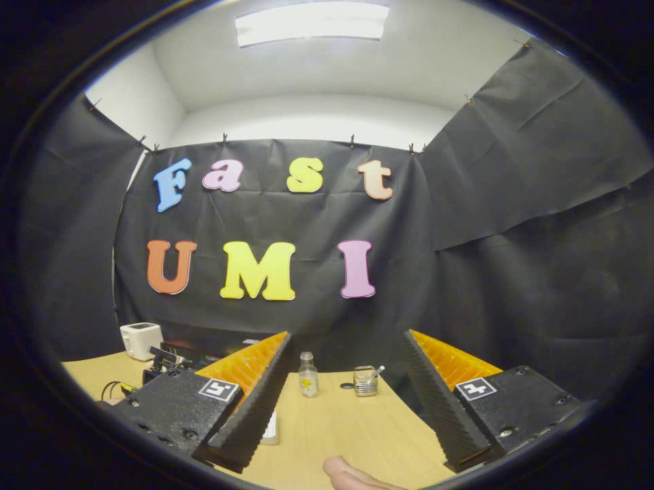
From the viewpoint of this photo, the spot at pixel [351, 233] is 1.088m away.
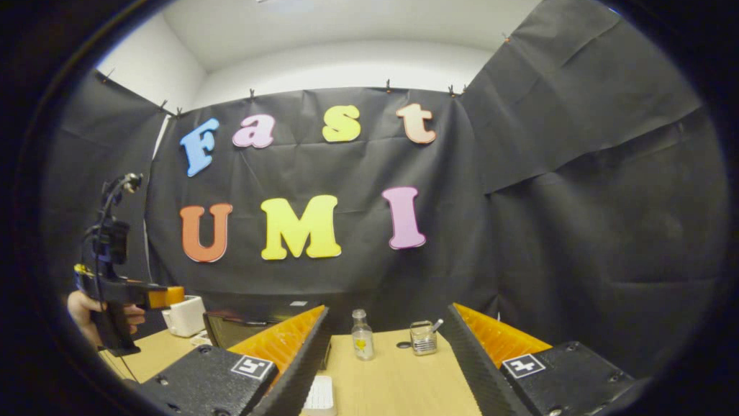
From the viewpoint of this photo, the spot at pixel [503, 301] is 0.851m away.
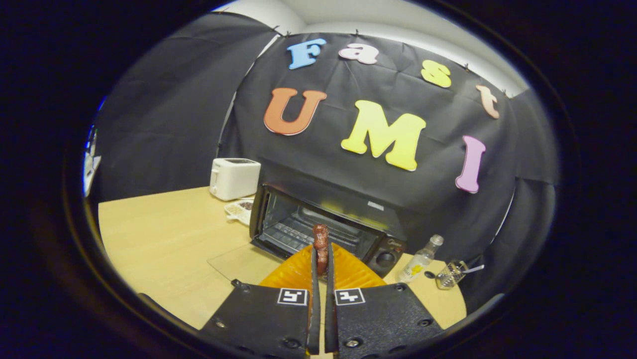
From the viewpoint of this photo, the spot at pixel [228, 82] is 0.668m away.
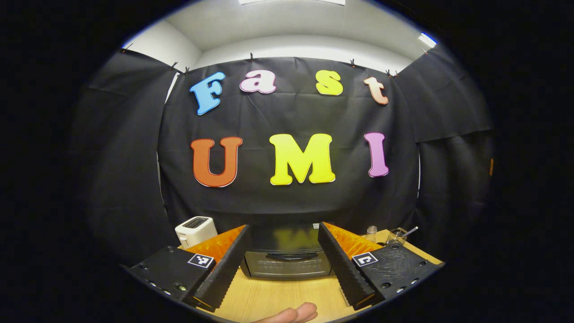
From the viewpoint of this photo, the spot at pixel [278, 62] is 0.753m away.
